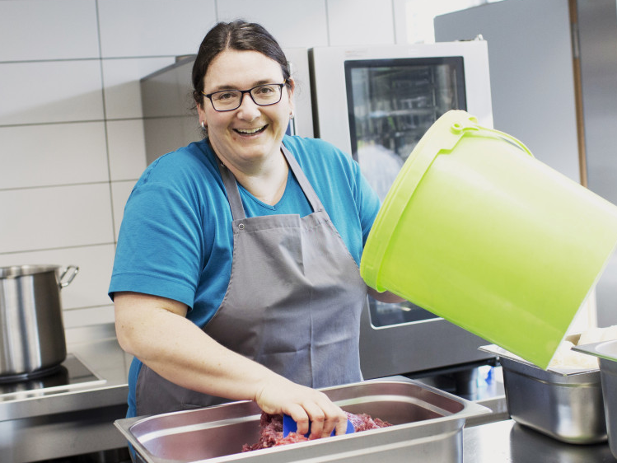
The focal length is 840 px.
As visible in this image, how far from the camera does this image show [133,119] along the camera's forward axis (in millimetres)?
2569

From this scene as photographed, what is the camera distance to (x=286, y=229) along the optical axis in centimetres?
138

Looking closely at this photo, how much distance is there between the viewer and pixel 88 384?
6.61 ft

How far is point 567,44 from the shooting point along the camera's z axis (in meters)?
3.33

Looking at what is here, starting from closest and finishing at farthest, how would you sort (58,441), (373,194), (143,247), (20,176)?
(143,247) → (373,194) → (58,441) → (20,176)

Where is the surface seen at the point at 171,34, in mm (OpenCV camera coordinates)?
(-423, -610, 2587)

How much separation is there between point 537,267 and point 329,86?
1292 mm

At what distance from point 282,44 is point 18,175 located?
2.97 feet

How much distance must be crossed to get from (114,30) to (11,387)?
110cm

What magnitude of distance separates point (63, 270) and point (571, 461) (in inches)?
67.4

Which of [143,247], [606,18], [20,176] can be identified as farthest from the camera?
[606,18]

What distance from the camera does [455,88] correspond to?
91.9 inches

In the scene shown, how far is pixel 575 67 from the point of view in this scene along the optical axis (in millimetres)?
3328

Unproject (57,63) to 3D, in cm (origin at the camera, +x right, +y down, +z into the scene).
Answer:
(-74, -50, 248)

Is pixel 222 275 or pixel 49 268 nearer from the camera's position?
pixel 222 275

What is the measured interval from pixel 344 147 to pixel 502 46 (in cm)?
156

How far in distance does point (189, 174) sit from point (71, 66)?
4.41 feet

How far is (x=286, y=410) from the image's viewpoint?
1038mm

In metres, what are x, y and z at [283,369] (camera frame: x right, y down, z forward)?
(-0.04, 0.23, 1.39)

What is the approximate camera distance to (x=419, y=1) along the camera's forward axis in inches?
137

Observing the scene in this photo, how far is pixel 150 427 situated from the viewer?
3.66 feet

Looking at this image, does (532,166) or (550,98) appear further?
(550,98)

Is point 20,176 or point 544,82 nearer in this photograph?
point 20,176
